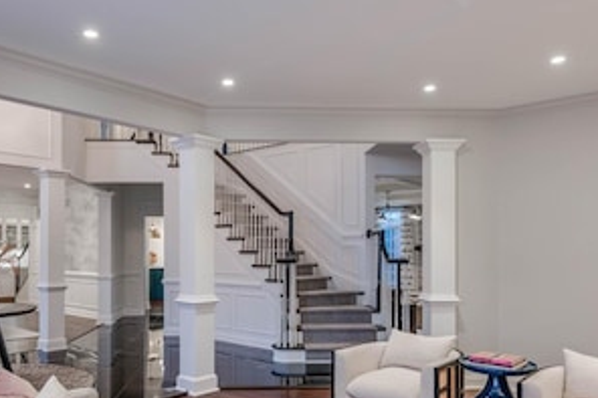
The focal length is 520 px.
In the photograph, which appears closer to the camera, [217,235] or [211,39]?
[211,39]

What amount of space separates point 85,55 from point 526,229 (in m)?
4.23

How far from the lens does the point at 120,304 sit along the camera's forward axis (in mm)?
9087

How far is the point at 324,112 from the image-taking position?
17.2ft

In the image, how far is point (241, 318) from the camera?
712 cm

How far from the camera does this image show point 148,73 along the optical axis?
4096 mm

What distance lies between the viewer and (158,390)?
184 inches

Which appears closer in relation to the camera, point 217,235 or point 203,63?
point 203,63

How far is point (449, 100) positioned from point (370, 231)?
2485 mm

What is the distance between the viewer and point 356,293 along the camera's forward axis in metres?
7.15

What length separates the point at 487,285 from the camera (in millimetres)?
5342

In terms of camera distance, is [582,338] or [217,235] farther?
[217,235]

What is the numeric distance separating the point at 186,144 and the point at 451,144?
8.41 ft

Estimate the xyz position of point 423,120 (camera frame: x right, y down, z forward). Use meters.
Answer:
(1.18, -0.74, 5.39)

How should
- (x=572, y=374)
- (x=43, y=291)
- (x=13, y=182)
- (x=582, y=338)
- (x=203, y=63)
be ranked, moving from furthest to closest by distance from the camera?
1. (x=13, y=182)
2. (x=43, y=291)
3. (x=582, y=338)
4. (x=203, y=63)
5. (x=572, y=374)

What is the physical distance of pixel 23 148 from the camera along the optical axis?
659cm

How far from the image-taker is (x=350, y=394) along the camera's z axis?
3.62 m

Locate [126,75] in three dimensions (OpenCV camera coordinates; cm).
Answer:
(-139, -96, 413)

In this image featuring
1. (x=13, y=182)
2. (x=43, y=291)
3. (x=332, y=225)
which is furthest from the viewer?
(x=13, y=182)

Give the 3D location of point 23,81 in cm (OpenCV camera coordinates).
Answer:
(-200, -83, 366)

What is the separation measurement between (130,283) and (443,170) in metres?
6.42

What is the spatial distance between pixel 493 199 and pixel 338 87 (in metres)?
2.03

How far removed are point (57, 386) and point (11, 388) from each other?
0.62 feet
